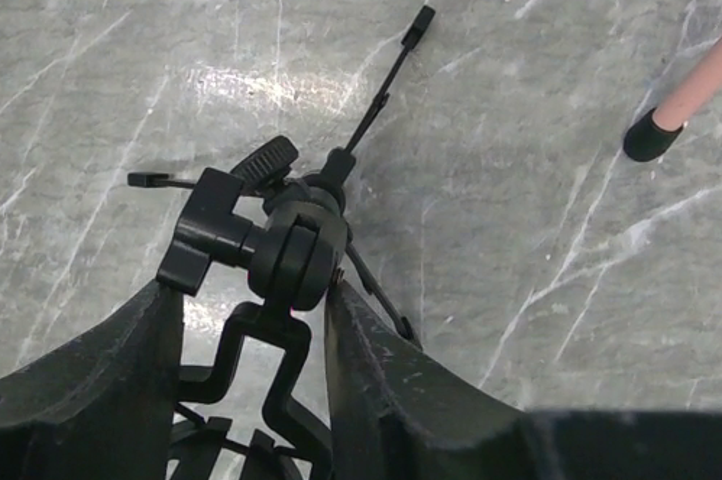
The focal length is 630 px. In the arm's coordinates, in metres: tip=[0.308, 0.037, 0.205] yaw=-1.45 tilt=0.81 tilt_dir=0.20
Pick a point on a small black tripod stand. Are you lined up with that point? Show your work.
Small black tripod stand: pixel (291, 252)
Going straight down, the gripper lands at: (257, 286)
Offset right in the image ~ 0.009 m
Offset up in the image ~ 0.011 m
Image right, in the arm's axes = (cos(yaw), sin(yaw)) = (cos(-1.45), sin(-1.45)) = (0.121, -0.993)
Image up, in the arm's axes = (-sin(yaw), cos(yaw)) = (0.993, 0.121)
Move = offset right * image right + offset up * image up = 0.009 * (0.121, -0.993) + 0.011 * (0.993, 0.121) = (0.012, -0.008) m
New position = tip + move = (0.308, 0.037) + (0.012, -0.008) = (0.320, 0.029) m
Distance to move = sqrt(0.012**2 + (-0.008)**2) = 0.014 m
Lined up (within 0.02 m)? 0.014 < 0.02, so yes
